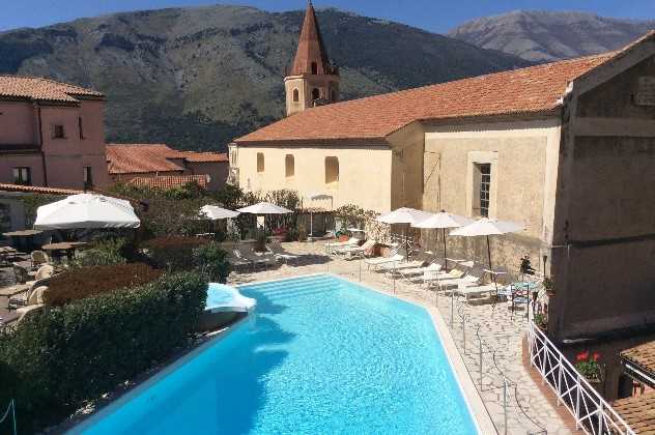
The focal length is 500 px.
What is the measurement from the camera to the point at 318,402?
1016cm

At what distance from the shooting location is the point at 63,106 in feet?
98.2

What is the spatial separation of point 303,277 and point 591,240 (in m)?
9.57

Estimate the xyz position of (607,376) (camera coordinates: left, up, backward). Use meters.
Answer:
(-8.58, -4.87, -15.42)

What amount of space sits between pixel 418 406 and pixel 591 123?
10006 mm

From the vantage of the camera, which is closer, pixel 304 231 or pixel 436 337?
pixel 436 337

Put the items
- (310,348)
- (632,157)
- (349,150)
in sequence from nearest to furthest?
1. (310,348)
2. (632,157)
3. (349,150)

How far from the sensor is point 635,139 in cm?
1558

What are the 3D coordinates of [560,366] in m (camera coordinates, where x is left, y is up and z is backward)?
(-4.20, -2.68, -9.09)

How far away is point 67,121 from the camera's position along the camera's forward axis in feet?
99.3

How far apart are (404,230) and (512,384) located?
40.7ft

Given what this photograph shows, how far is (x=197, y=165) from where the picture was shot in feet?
194

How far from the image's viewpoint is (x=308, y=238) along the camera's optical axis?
25.2 metres

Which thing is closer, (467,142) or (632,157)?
(632,157)

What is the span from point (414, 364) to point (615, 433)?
4184mm

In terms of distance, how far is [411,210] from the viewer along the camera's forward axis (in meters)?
19.7

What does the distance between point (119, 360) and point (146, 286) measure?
157cm

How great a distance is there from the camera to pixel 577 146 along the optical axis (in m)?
14.8

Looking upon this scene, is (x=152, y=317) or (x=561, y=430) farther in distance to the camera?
(x=152, y=317)

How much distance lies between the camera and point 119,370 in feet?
31.8

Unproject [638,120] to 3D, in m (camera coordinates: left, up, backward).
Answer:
(-9.59, 2.98, -15.52)

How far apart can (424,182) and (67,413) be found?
1697 centimetres

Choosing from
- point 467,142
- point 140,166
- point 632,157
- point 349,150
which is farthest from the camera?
point 140,166
